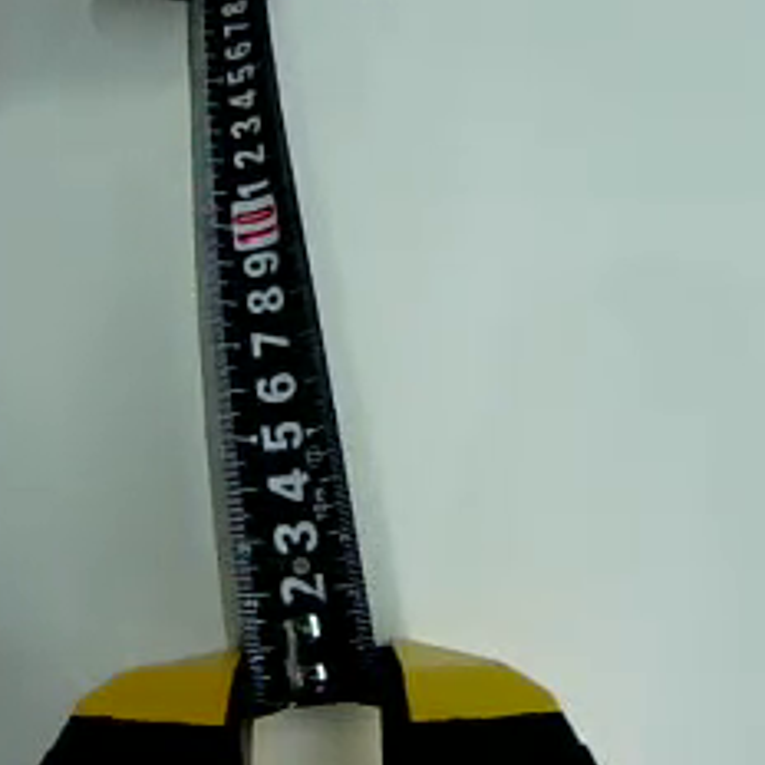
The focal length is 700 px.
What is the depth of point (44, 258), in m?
0.170
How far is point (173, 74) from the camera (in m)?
0.195
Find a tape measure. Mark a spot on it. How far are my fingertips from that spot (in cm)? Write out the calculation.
Where the fingertips would meet: pixel (315, 641), depth ≈ 12.5 cm
Tape measure: pixel (281, 486), depth ≈ 12.5 cm
Ahead = object depth − fingertip depth = 12.5 − 12.5 = 0.0 cm
Right of the fingertips ≈ -0.6 cm
Down from the fingertips ≈ -3.2 cm
Total distance = √(ahead² + right² + down²) = √(0.0² + (-0.6)² + (-3.2)²) = 3.3 cm
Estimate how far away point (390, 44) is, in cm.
19.6
